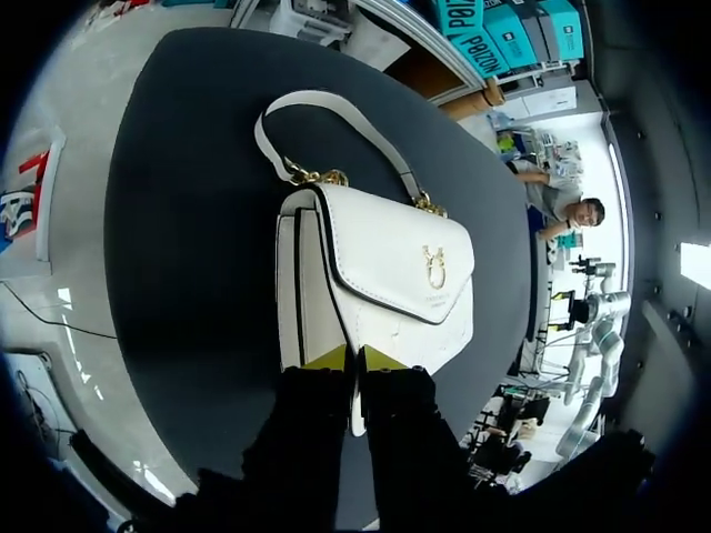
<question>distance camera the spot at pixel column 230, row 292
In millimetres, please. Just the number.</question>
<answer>133</answer>
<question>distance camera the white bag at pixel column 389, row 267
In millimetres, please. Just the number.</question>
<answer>133</answer>
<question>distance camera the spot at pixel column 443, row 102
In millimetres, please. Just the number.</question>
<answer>925</answer>
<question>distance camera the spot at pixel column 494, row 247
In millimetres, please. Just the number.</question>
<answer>444</answer>
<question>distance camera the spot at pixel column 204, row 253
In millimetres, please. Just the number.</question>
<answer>122</answer>
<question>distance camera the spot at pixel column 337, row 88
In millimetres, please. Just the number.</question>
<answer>185</answer>
